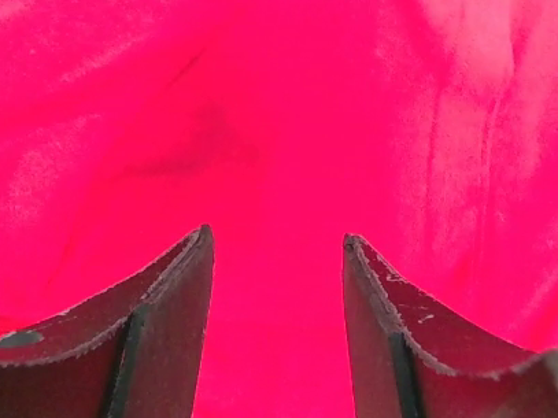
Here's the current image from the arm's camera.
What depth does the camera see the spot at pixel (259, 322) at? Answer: The spot at pixel (259, 322) is at a depth of 233mm.
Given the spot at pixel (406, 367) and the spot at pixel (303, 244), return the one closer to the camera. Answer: Of the spot at pixel (303, 244) and the spot at pixel (406, 367), the one nearer the lens is the spot at pixel (406, 367).
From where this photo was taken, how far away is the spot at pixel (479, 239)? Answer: In this image, the depth of the spot at pixel (479, 239) is roughly 241mm.
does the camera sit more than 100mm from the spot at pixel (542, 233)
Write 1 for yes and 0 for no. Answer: 1
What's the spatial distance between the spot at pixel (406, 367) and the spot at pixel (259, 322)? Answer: The distance of the spot at pixel (406, 367) from the spot at pixel (259, 322) is about 171mm.
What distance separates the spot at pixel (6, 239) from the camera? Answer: From the viewpoint of this photo, the spot at pixel (6, 239) is 203mm away.
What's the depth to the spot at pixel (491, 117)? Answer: The spot at pixel (491, 117) has a depth from the camera of 229mm.
